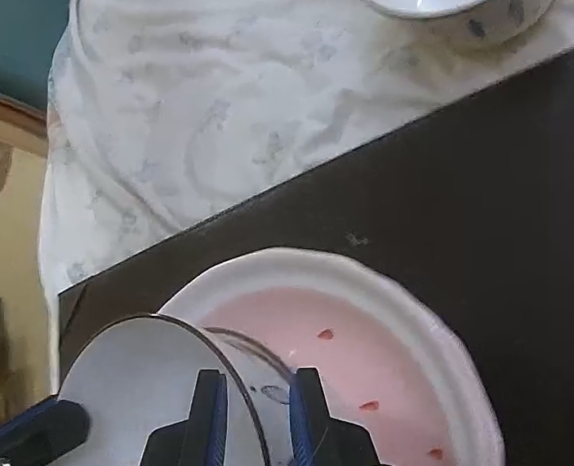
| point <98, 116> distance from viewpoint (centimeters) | 43.1 |
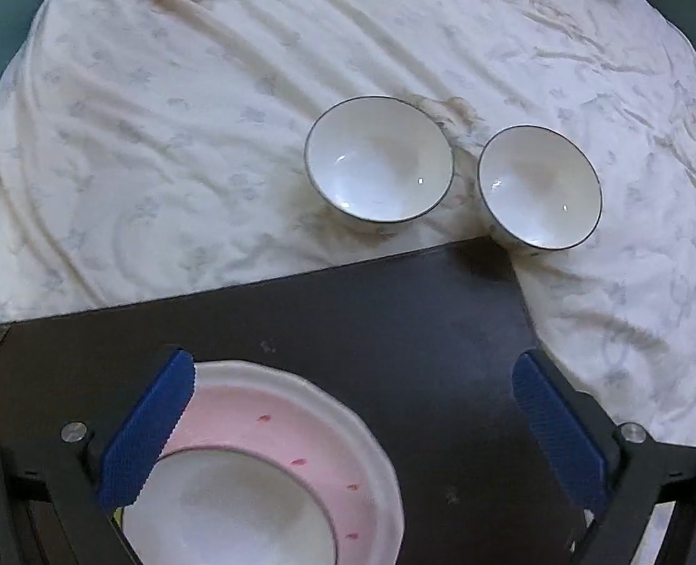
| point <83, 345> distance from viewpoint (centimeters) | 24.6 |
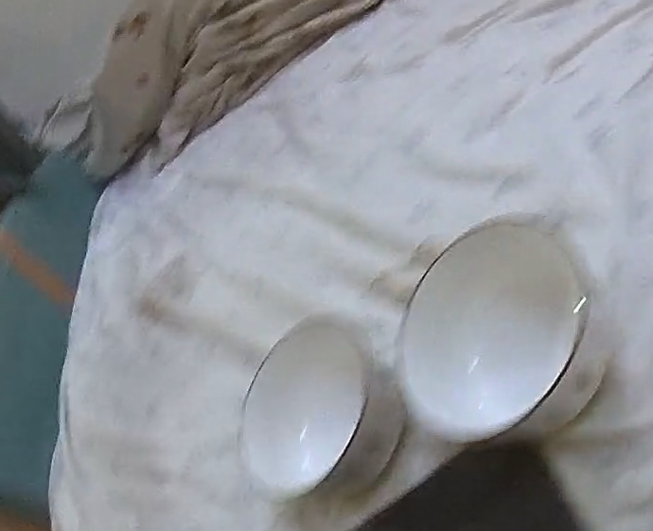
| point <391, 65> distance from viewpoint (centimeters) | 61.4 |
